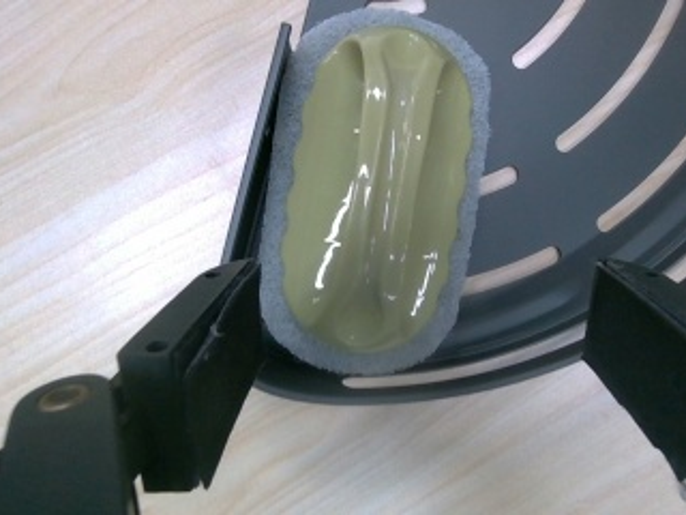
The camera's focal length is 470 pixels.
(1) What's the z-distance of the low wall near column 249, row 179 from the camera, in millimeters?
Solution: 160mm
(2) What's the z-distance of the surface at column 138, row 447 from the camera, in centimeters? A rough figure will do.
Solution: 7cm
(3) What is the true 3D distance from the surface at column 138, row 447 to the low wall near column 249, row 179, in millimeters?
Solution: 104mm
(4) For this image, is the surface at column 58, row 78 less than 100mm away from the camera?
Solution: nope
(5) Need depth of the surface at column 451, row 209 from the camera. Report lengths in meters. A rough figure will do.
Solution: 0.17m
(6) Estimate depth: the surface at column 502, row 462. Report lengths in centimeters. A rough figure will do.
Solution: 21cm
